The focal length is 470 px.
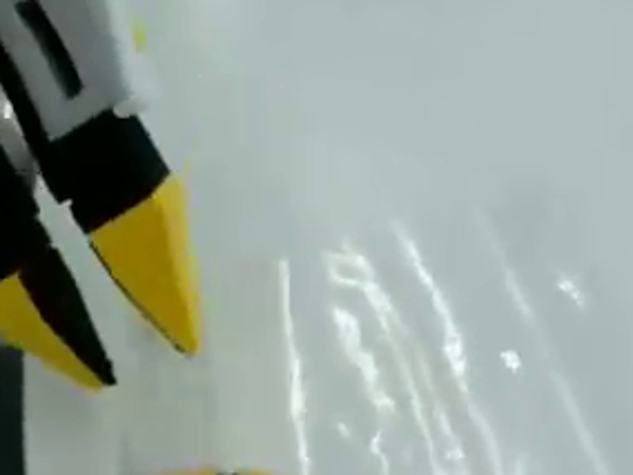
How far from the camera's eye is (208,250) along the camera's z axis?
22.3cm

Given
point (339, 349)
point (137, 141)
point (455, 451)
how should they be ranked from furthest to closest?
point (339, 349) → point (455, 451) → point (137, 141)

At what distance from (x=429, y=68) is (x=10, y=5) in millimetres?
315

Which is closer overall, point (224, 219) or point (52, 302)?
point (52, 302)

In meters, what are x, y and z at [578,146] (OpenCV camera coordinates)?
(0.187, -0.062, 0.291)

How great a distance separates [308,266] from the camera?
0.219m

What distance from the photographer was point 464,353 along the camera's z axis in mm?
192

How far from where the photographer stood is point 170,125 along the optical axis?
0.287m

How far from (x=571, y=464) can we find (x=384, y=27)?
1.179ft

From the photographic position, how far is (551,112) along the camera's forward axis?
12.41 inches

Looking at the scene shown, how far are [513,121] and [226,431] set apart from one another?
267 millimetres

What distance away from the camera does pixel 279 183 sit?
0.254 m

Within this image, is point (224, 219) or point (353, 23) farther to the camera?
point (353, 23)

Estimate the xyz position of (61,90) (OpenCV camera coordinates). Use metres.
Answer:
(-0.057, -0.035, 0.093)

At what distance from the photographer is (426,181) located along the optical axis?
0.849 ft

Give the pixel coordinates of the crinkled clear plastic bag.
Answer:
[444, 364]

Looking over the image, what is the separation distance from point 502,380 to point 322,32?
311mm

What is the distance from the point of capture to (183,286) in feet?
0.390
